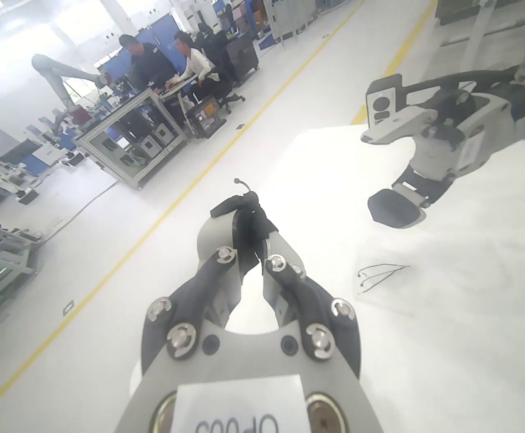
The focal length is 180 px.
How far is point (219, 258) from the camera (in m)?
0.091
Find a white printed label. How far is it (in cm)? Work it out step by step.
Pixel: (268, 405)
Edge pixels: (174, 414), (305, 403)
Span in pixels = sqrt((305 - 174)**2 + (414 - 403)**2) = 131 px
Actual span ~ 3.4 cm
Distance from the camera = focal length * actual span / span in pixels = 180 * 3.4 / 131 = 4.7 cm
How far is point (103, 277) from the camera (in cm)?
194.0
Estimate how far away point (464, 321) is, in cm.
27.8
